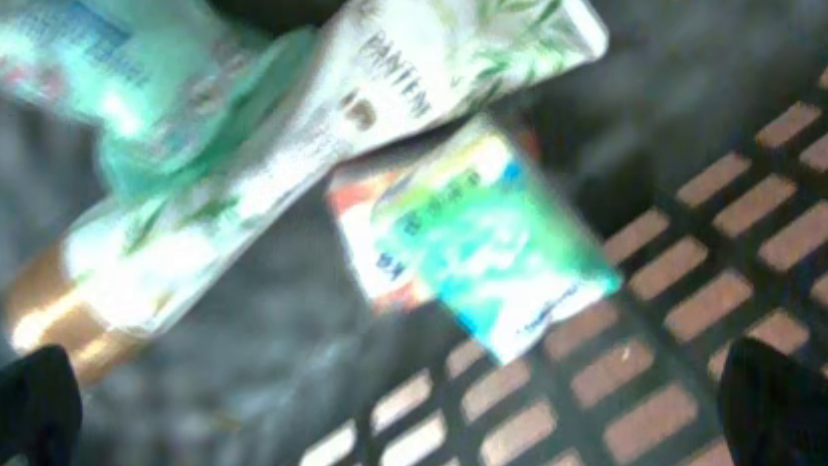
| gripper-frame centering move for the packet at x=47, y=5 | Left by 0.102 m; up by 0.028 m. |
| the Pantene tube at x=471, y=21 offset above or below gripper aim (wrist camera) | Up by 0.019 m. |
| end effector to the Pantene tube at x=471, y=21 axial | 0.131 m. |
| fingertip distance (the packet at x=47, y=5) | 0.156 m. |
